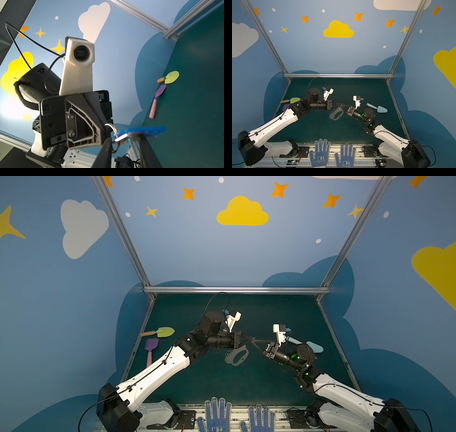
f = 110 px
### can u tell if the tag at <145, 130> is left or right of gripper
right

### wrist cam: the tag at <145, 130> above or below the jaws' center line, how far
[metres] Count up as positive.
0.020

